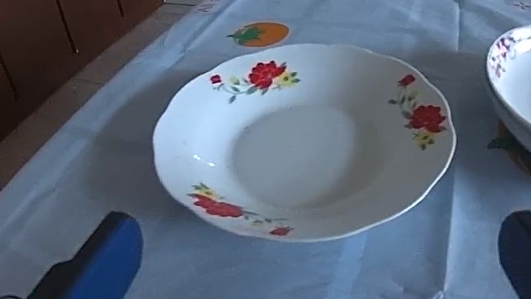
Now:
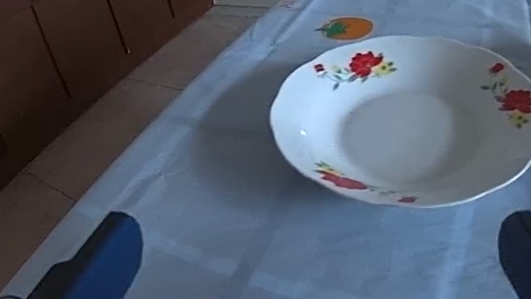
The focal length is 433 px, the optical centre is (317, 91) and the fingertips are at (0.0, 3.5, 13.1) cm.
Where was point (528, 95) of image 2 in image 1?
[438, 111]
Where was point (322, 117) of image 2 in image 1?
[213, 133]
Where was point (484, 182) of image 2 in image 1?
[378, 211]
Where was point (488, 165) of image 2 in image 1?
[387, 190]
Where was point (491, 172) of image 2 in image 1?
[388, 199]
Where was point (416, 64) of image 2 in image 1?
[322, 75]
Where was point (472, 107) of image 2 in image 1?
[377, 123]
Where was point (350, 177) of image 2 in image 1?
[229, 202]
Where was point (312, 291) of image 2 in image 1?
out of view
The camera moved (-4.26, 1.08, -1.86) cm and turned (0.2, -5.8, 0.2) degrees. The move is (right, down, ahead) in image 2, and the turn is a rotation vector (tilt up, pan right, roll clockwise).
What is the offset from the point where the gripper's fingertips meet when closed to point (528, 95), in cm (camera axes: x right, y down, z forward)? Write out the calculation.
In image 1: (438, 111)
Lens distortion: too large to triangulate
Depth by eye ≈ 26.6 cm
Right of the camera ≈ 14.2 cm
Down from the camera ≈ 0.2 cm
From the fingertips = (right, down, depth) - fingertips = (14.2, 0.2, 26.6) - (0.0, 3.5, 13.1) = (14.2, -3.3, 13.5) cm
Between the fingers? no
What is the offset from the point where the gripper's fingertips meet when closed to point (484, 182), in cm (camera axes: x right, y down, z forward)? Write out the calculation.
In image 1: (378, 211)
Lens distortion: too large to triangulate
Depth by eye ≈ 22.1 cm
Right of the camera ≈ 9.1 cm
Down from the camera ≈ 5.0 cm
From the fingertips = (right, down, depth) - fingertips = (9.1, 5.0, 22.1) - (0.0, 3.5, 13.1) = (9.1, 1.5, 9.0) cm
Between the fingers? no
